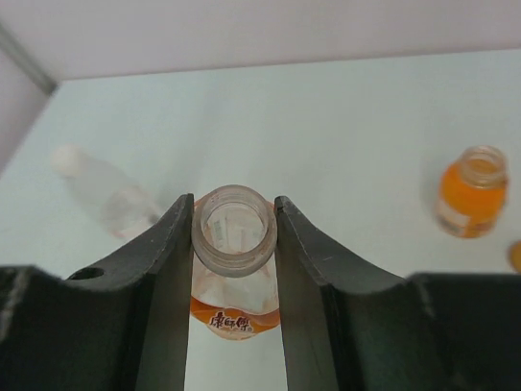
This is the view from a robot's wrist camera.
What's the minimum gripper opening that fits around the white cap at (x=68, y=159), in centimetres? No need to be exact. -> 3 cm
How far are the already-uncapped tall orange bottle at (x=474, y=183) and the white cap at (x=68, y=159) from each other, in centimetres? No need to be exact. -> 39 cm
